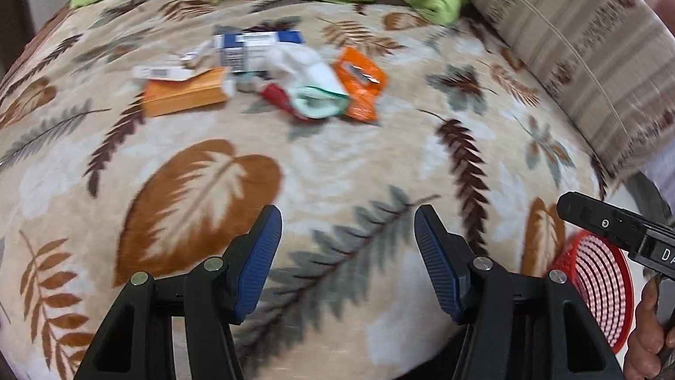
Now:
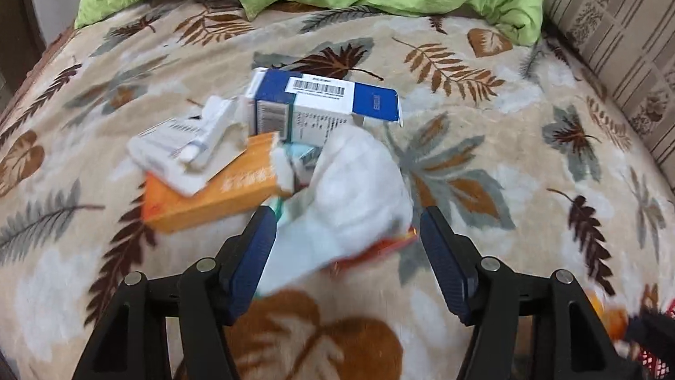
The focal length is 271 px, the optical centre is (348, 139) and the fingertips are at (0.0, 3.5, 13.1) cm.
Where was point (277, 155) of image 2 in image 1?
[225, 78]
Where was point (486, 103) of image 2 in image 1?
[379, 57]
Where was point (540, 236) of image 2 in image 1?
[404, 134]
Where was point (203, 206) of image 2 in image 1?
[180, 93]
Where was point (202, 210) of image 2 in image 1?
[179, 96]
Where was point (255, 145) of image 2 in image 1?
[214, 70]
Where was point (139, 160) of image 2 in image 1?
[142, 76]
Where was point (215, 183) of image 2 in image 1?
[188, 82]
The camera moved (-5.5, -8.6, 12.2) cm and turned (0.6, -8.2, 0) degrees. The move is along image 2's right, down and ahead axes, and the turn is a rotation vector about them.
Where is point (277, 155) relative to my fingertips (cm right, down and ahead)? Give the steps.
In image 1: (225, 78)
Lens distortion: too large to triangulate
Estimated depth: about 16.5 cm
Right of the camera: about -4.5 cm
Down from the camera: about 1.0 cm
From the fingertips = (right, down, depth) - fingertips = (-4.5, 1.0, 16.5) - (0.0, 3.5, 13.1) = (-4.5, -2.5, 3.4) cm
Would closing now pinch that exact spot? no
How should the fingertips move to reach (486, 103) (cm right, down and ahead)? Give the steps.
In image 1: (379, 57)
Lens distortion: too large to triangulate
Estimated depth: about 29.7 cm
Right of the camera: about 16.7 cm
Down from the camera: about -4.5 cm
From the fingertips = (right, down, depth) - fingertips = (16.7, -4.5, 29.7) - (0.0, 3.5, 13.1) = (16.7, -8.0, 16.6) cm
Would closing now pinch that exact spot? no
